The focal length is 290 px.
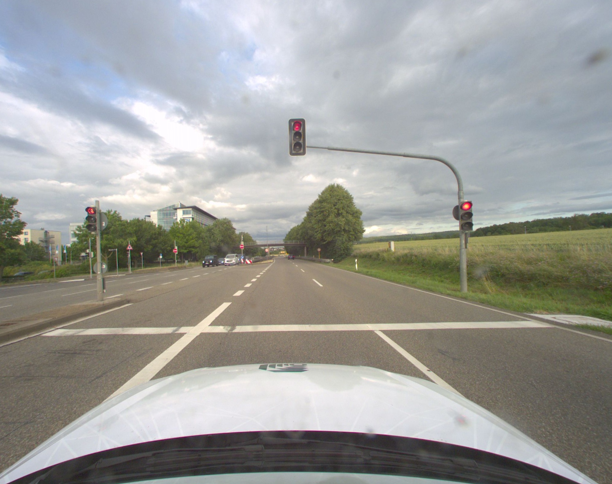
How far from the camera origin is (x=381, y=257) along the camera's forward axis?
32270mm

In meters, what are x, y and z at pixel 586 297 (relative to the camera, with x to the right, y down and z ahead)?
(8.75, 1.76, 10.08)

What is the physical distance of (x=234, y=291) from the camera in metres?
12.0

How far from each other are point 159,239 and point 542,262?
6043cm

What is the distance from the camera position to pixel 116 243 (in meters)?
45.8

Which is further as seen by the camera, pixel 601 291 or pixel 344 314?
pixel 601 291

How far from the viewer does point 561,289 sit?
36.4ft

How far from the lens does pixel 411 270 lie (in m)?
22.7

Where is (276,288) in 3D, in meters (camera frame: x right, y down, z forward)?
(-1.37, 2.07, 13.12)

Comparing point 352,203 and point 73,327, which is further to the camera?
point 352,203

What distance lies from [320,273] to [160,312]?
50.2ft

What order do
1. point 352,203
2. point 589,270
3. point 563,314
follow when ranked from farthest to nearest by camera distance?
point 352,203
point 589,270
point 563,314

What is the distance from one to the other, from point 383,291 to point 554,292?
572 cm

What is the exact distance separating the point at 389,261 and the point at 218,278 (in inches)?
683

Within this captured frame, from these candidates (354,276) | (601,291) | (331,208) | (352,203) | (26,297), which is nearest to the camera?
(601,291)

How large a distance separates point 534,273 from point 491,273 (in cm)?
207

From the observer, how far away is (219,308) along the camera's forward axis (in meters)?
8.22

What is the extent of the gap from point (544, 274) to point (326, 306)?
929 cm

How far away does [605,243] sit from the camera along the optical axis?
17.6m

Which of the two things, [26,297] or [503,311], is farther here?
[26,297]

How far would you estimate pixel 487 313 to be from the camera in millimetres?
7565

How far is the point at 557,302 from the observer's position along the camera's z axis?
1025 centimetres

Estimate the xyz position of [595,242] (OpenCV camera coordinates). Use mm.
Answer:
(16591, 65, 18653)
